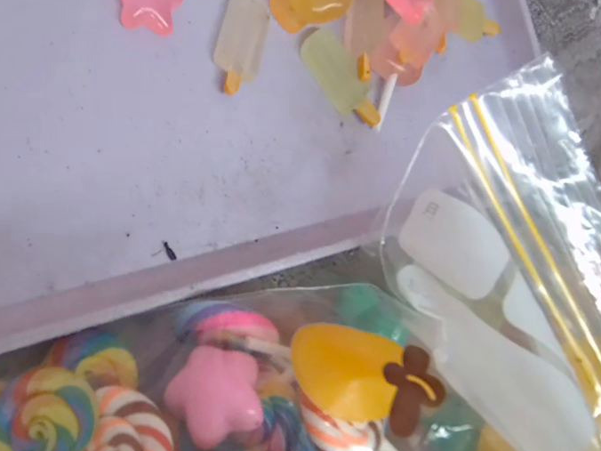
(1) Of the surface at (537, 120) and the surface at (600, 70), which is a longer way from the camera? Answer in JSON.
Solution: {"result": "surface at (600, 70)"}
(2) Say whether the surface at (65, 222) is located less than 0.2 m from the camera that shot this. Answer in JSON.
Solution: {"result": true}
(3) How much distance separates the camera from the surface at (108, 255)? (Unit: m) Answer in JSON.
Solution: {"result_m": 0.155}
